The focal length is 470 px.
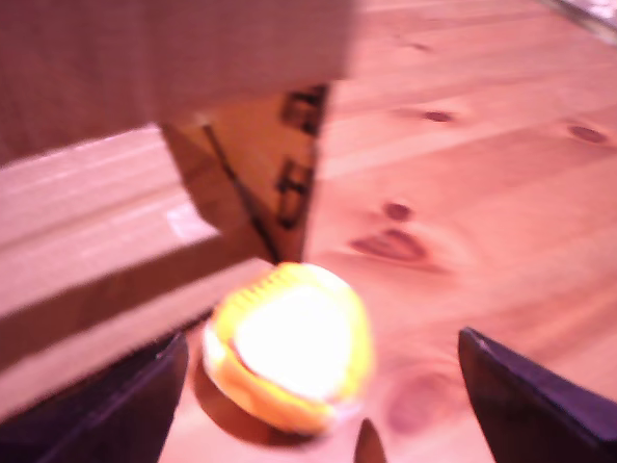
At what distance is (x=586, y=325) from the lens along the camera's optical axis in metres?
0.216

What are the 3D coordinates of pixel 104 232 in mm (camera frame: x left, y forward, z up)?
(84, 194, 0)

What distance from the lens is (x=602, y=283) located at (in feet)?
0.771

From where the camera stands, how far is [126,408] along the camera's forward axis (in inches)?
3.70

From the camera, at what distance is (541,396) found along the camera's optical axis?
89 mm

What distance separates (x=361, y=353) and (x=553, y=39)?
41.7 centimetres

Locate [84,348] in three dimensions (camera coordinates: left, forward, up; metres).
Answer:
(0.078, 0.162, -0.040)

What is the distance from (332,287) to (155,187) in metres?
0.104

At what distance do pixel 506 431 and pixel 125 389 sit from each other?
0.265 feet

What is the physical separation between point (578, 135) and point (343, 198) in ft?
0.622

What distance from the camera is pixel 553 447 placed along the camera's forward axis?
85 mm

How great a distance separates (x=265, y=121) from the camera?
0.174m

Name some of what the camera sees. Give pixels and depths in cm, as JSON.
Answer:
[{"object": "footbag", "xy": [288, 346], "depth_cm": 14.3}, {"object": "tower", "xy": [124, 196], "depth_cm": 20.9}]

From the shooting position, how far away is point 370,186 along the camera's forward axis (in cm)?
26.3

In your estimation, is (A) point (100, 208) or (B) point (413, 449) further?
(A) point (100, 208)

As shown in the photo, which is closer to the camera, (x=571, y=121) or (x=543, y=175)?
(x=543, y=175)

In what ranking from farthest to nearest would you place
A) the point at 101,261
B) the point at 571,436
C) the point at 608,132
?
the point at 608,132 > the point at 101,261 > the point at 571,436

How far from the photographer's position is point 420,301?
212 millimetres
